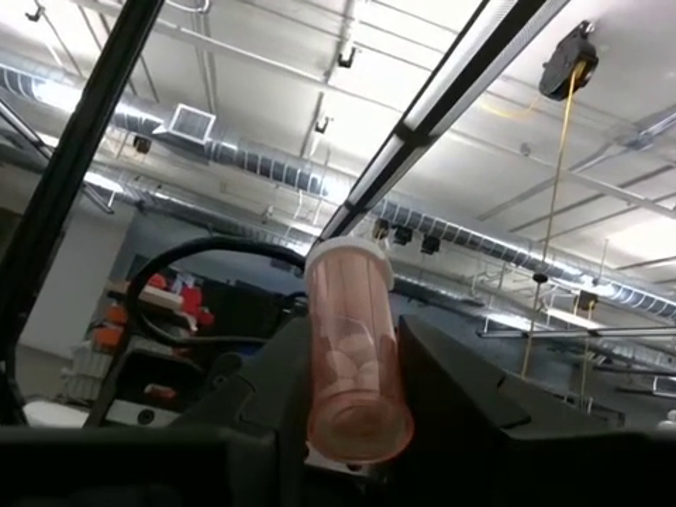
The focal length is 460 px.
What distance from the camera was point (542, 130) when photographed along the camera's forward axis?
307.5cm

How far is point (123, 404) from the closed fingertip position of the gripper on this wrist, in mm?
108

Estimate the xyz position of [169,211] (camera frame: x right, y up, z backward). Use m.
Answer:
(-1.948, 0.479, -5.125)

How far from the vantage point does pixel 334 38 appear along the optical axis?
2.796m

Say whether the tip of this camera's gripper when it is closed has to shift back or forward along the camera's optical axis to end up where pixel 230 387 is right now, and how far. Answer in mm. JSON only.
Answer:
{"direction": "back", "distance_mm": 41}

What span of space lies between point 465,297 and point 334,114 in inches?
103.18

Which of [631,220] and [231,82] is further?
[631,220]

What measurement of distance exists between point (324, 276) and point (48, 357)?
215.53 inches

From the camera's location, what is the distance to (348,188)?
12.565 feet

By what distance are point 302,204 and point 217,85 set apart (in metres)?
1.419

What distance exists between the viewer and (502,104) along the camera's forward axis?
2.970m

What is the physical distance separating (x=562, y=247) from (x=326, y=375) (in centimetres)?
468.8

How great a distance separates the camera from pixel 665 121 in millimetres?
2724

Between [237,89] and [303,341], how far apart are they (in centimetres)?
367.6

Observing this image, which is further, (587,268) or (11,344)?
(587,268)

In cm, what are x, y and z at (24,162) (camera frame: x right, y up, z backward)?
(-321.5, 93.3, -442.3)

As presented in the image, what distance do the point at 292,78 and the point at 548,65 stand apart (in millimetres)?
1608

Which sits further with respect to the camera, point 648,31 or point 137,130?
point 137,130

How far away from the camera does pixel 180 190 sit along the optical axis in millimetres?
4817

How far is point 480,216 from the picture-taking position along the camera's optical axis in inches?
166.05

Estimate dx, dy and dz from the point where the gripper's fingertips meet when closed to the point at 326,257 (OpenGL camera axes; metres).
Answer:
(-0.007, 0.018, -0.018)

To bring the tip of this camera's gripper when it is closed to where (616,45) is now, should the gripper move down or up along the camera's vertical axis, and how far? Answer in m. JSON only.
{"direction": "up", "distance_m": 1.078}

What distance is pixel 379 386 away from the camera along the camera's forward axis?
0.292 feet

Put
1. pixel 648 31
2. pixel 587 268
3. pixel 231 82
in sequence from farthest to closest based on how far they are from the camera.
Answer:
1. pixel 587 268
2. pixel 231 82
3. pixel 648 31

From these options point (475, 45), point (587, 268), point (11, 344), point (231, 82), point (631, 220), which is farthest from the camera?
point (587, 268)

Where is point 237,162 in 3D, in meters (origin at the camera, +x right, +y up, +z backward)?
(-0.869, 0.779, -3.853)

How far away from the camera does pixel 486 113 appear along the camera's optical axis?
3.064 meters
